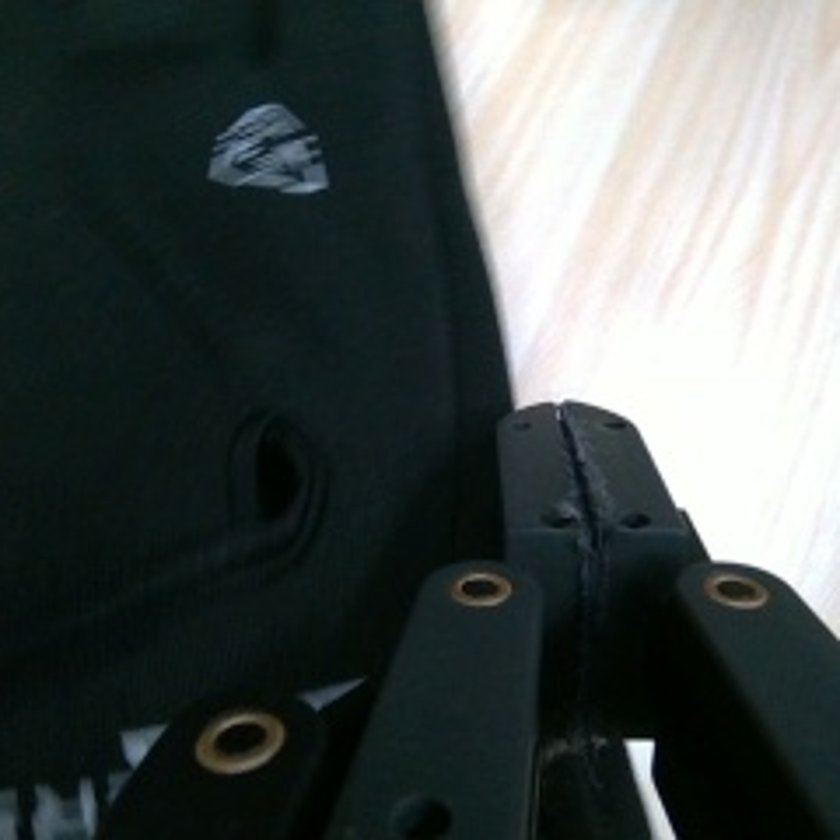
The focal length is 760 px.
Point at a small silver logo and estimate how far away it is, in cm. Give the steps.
Location: (267, 155)
Opposite edges: (218, 142), (319, 153)
Size in the image = sqrt((319 - 218)^2 + (153 - 142)^2) = 102 px
Physical size: about 1.6 cm
Depth = focal length * physical size / size in the image = 760 * 1.6 / 102 = 11.9 cm
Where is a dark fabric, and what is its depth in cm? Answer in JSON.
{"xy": [131, 386], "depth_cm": 9.9}
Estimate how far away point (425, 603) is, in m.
0.070
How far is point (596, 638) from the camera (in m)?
0.083
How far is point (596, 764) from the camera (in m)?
0.086
